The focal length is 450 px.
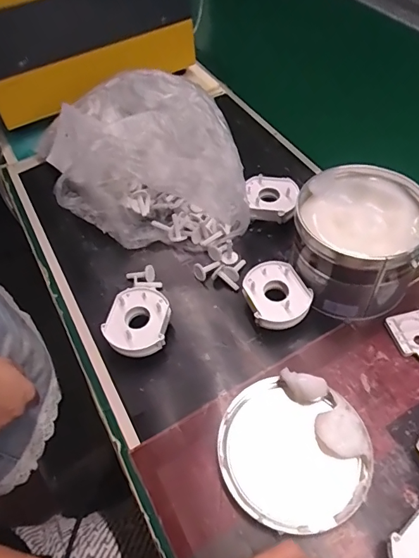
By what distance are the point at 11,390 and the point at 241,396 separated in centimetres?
23.7

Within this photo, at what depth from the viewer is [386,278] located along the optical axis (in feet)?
1.378

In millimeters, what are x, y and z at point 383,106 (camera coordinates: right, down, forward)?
(429, -426, 1101)

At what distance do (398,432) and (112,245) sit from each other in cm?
38.2

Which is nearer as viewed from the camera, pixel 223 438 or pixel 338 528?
pixel 338 528

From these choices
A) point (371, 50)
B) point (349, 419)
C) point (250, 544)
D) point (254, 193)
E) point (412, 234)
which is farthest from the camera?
point (371, 50)

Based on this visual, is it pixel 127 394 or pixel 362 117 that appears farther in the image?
pixel 362 117

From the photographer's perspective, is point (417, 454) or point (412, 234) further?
point (412, 234)

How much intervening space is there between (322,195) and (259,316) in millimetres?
149

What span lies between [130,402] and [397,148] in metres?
1.020

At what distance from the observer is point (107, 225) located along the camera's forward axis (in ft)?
1.813

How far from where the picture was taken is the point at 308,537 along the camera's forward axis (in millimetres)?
356

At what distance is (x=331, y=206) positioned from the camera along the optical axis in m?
0.474

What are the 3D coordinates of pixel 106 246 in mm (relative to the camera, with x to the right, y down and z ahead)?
(-132, -41, 567)

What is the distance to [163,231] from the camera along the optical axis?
55.1 cm

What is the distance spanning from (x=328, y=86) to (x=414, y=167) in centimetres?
31.7

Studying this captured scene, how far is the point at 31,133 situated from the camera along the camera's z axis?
68.6 centimetres

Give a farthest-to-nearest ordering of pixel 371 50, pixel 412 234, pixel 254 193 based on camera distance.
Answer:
pixel 371 50 > pixel 254 193 > pixel 412 234

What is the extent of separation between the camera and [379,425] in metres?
0.407

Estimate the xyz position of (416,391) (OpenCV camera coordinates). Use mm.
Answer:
(195, 106, 420)

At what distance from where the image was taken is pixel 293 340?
467 millimetres

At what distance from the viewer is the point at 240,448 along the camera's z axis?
40.4 cm

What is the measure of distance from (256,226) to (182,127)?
0.148 meters
